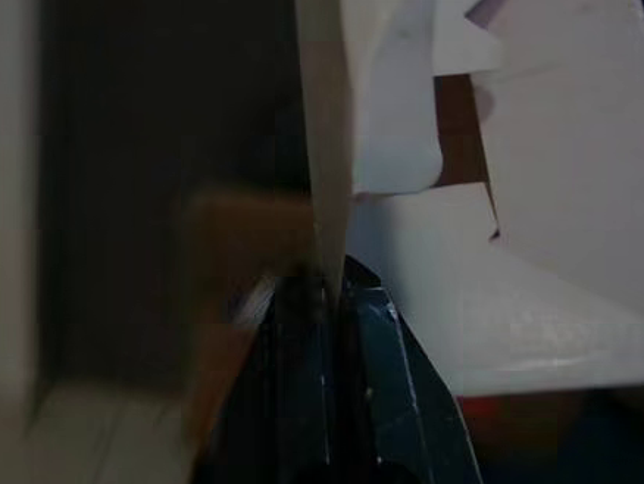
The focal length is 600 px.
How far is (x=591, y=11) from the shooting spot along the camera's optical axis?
4.79 inches

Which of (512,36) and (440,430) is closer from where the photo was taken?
(440,430)

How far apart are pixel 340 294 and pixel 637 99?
0.08 m

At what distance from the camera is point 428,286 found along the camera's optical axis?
120 millimetres

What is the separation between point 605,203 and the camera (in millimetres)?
119

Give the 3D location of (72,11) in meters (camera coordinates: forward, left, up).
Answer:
(0.851, 0.370, 0.343)

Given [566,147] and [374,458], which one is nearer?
[374,458]

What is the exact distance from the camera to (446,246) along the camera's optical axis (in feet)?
0.40

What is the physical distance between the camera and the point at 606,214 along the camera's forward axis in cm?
11.9

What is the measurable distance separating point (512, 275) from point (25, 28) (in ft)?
2.87

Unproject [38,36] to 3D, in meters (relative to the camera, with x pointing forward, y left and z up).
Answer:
(0.828, 0.410, 0.298)

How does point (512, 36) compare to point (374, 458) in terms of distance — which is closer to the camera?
point (374, 458)

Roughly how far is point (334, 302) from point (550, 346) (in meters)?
0.05

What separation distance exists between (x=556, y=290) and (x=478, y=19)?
0.06m

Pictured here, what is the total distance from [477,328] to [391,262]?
0.066 feet

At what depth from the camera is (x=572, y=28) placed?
12.2cm

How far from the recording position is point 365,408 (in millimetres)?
71

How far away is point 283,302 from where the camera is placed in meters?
0.09

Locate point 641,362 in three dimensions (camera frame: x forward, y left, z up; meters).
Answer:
(0.111, -0.056, -0.021)

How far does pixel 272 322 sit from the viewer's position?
8.2 centimetres
